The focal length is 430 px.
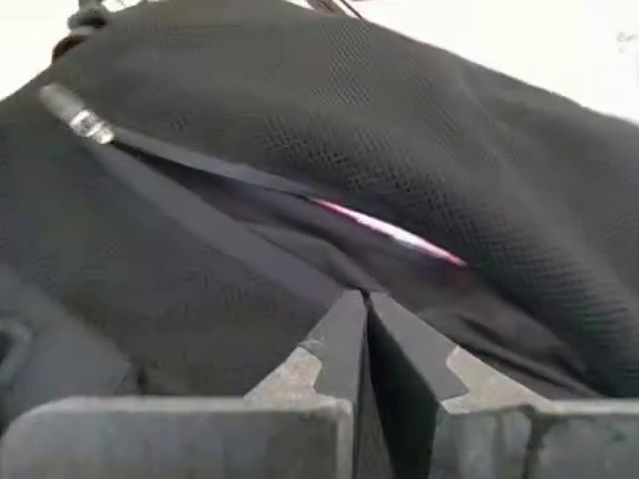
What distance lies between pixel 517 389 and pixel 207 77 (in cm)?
16.8

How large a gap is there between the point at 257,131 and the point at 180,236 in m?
0.05

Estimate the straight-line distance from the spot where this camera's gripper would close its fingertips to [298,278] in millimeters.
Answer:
54

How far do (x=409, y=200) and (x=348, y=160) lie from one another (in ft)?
0.09

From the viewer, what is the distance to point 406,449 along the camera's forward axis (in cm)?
7.4

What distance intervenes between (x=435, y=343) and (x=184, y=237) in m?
0.12

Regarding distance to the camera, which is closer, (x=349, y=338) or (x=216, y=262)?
(x=349, y=338)

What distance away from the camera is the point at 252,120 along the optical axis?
0.16 meters

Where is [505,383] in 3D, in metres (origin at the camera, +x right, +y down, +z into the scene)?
(0.027, 0.021, 0.062)

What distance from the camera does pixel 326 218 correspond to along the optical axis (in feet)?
0.55

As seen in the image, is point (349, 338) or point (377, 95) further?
point (377, 95)

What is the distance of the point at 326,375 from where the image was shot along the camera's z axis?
6.4 centimetres

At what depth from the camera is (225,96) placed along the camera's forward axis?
173 mm

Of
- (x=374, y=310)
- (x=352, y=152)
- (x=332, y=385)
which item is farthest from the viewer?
(x=352, y=152)

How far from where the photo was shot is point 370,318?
0.297ft

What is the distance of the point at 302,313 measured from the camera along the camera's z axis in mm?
155

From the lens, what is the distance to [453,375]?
0.06 meters

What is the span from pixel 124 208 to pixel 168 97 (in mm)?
49

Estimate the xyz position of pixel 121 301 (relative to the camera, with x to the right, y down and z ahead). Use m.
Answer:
(-0.074, 0.023, 0.162)

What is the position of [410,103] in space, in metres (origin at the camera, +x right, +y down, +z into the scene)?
(0.036, -0.053, 0.169)

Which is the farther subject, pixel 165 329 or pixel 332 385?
pixel 165 329

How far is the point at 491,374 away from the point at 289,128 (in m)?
0.12

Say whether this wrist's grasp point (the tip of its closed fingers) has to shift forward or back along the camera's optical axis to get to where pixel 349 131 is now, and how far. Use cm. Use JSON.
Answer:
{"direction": "forward", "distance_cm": 4.8}

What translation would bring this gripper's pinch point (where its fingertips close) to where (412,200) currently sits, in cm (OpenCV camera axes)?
(2.0, -3.3, 4.1)

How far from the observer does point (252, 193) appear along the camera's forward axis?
0.17m

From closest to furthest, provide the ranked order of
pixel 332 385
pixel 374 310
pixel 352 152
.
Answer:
pixel 332 385
pixel 374 310
pixel 352 152
